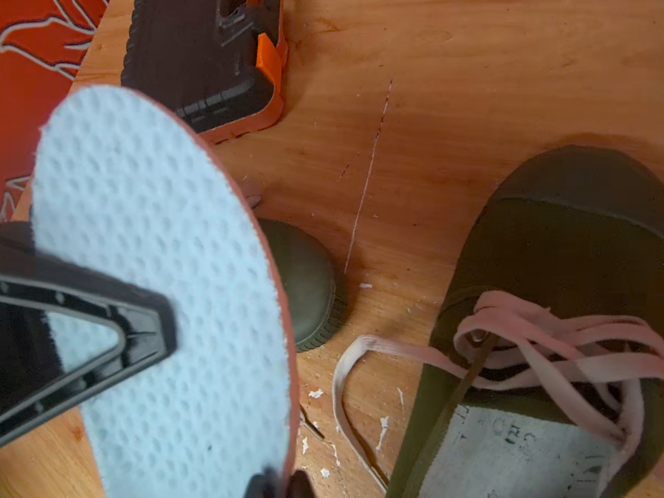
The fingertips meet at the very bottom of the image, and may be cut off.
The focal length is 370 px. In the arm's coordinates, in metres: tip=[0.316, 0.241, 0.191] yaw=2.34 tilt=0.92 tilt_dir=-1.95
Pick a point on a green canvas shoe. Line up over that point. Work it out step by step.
Green canvas shoe: at (552, 389)
Going straight down, the gripper lands at: (282, 493)
Error right in the picture ≈ 0.070 m
Error up in the picture ≈ 0.028 m
Picture right, in the arm's axes = (cos(yaw), sin(yaw)) = (cos(2.34), sin(2.34)) = (-0.696, 0.718)
Picture up, in the arm's axes = (-sin(yaw), cos(yaw)) = (-0.718, -0.696)
Move = error right × picture right + error up × picture up = 0.070 × (-0.696, 0.718) + 0.028 × (-0.718, -0.696) = (-0.069, 0.031) m
New position = tip + move = (0.316, 0.241) + (-0.069, 0.031) = (0.247, 0.272) m
Distance to move = √((-0.069)² + 0.031²) = 0.076 m
Lined up before moving (within 0.02 m)? 0.076 ≥ 0.02, so no
